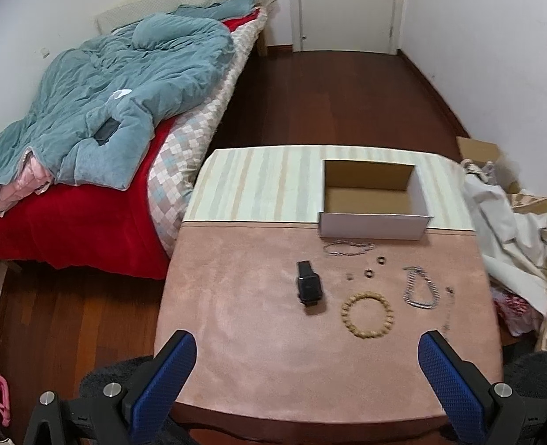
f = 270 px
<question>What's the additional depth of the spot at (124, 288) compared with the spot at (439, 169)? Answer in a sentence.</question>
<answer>The spot at (124, 288) is more remote from the camera than the spot at (439, 169) by 0.43 m.</answer>
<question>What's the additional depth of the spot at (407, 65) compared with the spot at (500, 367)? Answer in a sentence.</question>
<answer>The spot at (407, 65) is more remote from the camera than the spot at (500, 367) by 1.55 m.</answer>
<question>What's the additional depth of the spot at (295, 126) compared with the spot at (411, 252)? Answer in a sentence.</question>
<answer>The spot at (295, 126) is more remote from the camera than the spot at (411, 252) by 0.97 m.</answer>
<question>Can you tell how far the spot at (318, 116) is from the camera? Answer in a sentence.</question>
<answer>The distance between the lens and the spot at (318, 116) is 1.42 m.</answer>
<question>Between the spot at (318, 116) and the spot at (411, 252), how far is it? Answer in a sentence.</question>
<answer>The 3D distance between the spot at (411, 252) and the spot at (318, 116) comes to 1.19 m.</answer>
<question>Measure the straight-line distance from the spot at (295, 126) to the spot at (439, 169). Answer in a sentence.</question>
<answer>Between the spot at (295, 126) and the spot at (439, 169), the distance is 0.98 m.</answer>
